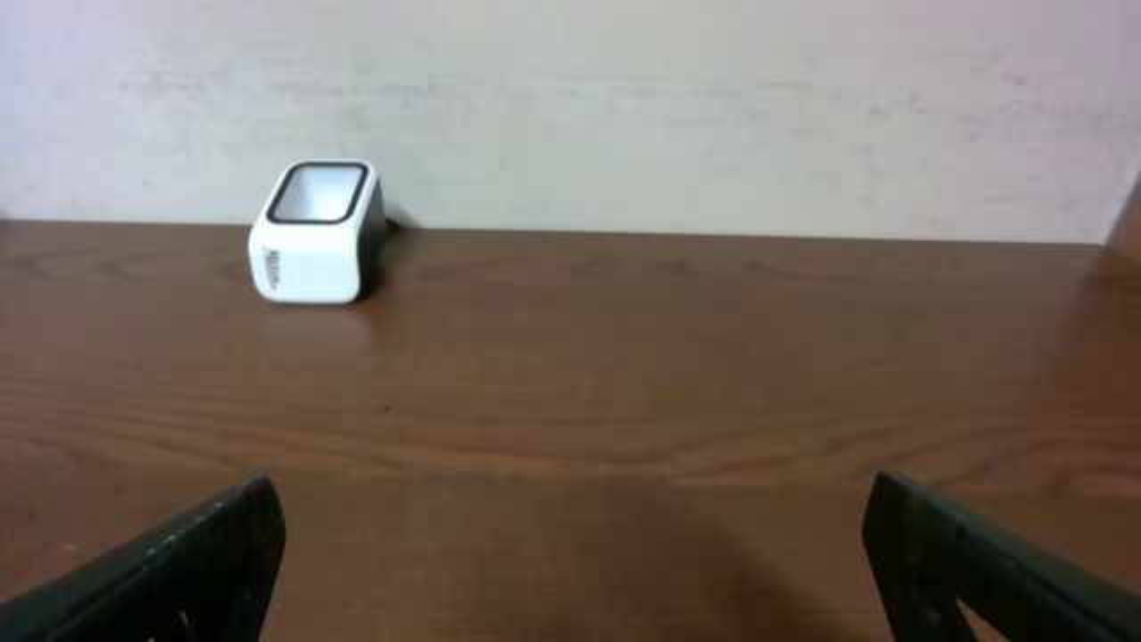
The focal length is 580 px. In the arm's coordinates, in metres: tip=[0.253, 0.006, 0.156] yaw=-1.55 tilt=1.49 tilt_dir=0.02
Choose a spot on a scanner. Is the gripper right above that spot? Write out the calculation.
Scanner: pixel (320, 232)
Spot straight below the gripper: below the picture
Gap right in the picture ~ -0.194 m
Gap up in the picture ~ 0.352 m
Picture right, in the arm's axes = (cos(yaw), sin(yaw)) = (cos(-1.55), sin(-1.55)) = (0.021, -1.000)
Picture up, in the arm's axes = (-sin(yaw), cos(yaw)) = (1.000, 0.021)
Move = gap right * picture right + gap up * picture up = -0.194 * (0.021, -1.000) + 0.352 * (1.000, 0.021) = (0.348, 0.201) m
New position = tip + move = (0.253, 0.006) + (0.348, 0.201) = (0.601, 0.207) m
Length of the move = sqrt(0.348**2 + 0.201**2) = 0.402 m
Lined up (within 0.02 m)? 0.402 >= 0.02, so no
